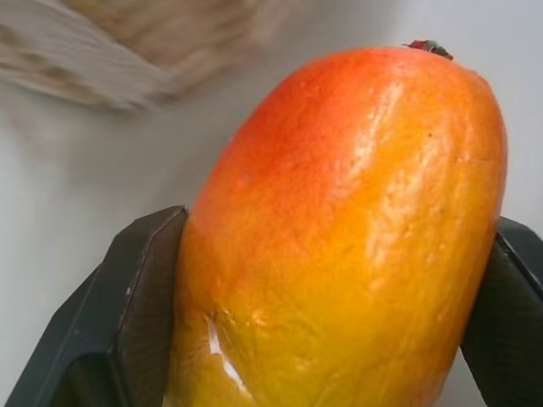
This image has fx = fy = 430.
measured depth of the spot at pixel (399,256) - 0.062 meters
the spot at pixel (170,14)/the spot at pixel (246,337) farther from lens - The spot at pixel (170,14)
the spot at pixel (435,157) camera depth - 0.066 meters
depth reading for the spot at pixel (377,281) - 0.061 meters
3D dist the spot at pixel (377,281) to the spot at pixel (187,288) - 0.032 meters
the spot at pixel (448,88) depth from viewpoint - 0.069 meters
